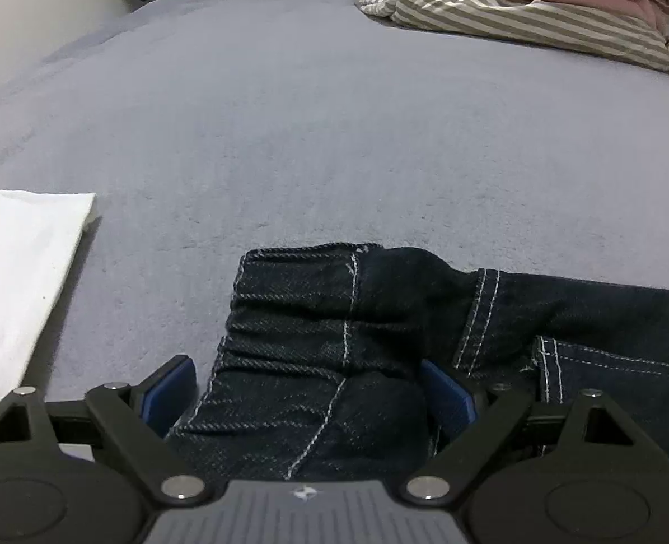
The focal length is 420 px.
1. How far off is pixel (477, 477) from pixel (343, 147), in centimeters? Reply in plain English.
As the crow flies, pixel (343, 147) to pixel (477, 477) is 24.9 centimeters.
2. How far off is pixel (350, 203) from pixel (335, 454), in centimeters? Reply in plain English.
As the crow flies, pixel (335, 454) to pixel (350, 203) is 14.4 centimeters.
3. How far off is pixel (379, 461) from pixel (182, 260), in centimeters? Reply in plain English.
As the crow flies, pixel (182, 260) to pixel (379, 461) is 13.5 centimeters.
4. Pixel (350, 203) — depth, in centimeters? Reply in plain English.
Along the camera's viewing axis, pixel (350, 203) is 23.2 centimeters out.
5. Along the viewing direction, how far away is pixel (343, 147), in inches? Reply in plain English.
Pixel (343, 147) appears at a camera distance of 11.1 inches.
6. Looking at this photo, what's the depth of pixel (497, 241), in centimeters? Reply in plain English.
Pixel (497, 241) appears at a camera distance of 20.6 centimeters.
